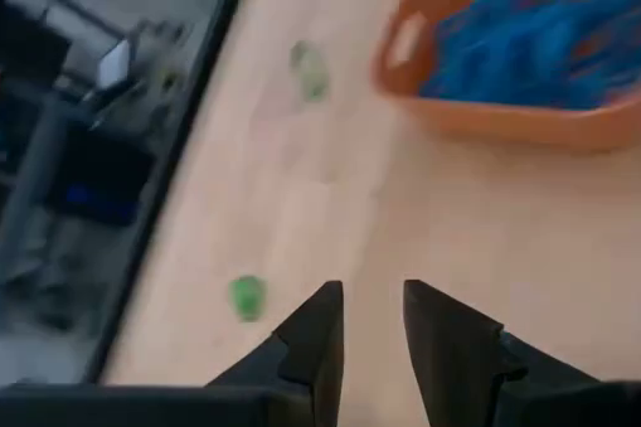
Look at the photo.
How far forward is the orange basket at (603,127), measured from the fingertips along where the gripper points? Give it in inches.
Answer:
3.8 inches
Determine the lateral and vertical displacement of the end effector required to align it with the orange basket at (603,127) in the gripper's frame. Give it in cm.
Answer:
right by 11.6 centimeters / up by 3.6 centimeters
